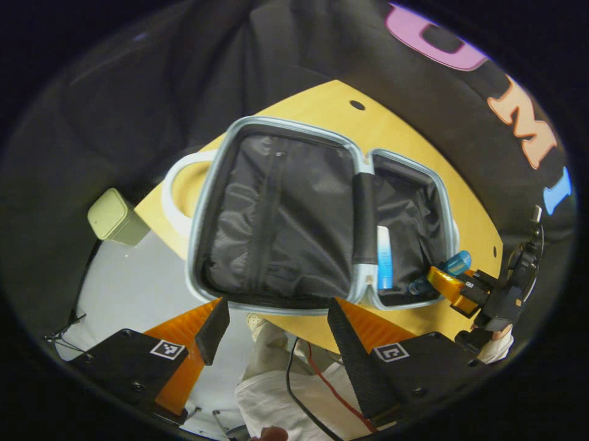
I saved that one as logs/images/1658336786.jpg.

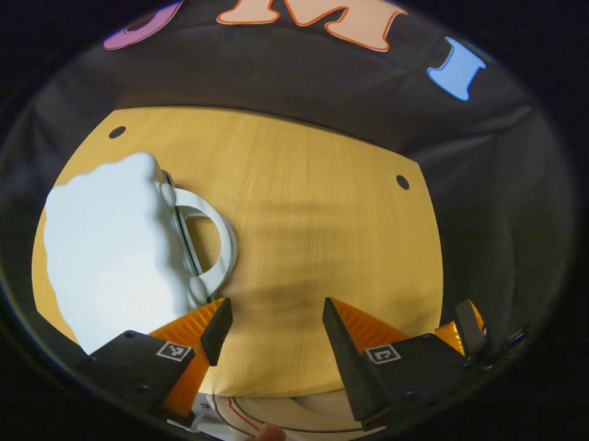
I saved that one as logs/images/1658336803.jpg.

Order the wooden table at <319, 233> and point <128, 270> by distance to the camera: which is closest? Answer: It looks like point <128, 270> is nearer.
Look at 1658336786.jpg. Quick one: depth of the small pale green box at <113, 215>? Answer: Depth: 22.6 inches.
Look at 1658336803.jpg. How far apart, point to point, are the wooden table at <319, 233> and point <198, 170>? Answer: My estimate is 11.1 inches.
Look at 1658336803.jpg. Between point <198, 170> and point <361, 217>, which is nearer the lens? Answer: Should be point <198, 170>.
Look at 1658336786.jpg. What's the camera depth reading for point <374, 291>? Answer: I'd say 10.2 inches.
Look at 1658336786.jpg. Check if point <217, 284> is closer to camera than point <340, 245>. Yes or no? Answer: Yes.
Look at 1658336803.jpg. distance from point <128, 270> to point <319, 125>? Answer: About 22.6 inches, straight-line.
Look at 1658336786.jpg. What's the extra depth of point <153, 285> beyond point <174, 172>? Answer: Point <153, 285> is 21.5 inches farther back.
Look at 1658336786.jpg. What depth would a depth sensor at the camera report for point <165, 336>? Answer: Maybe 2.6 inches.
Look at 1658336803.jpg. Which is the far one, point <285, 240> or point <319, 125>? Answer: I'd go with point <319, 125>.
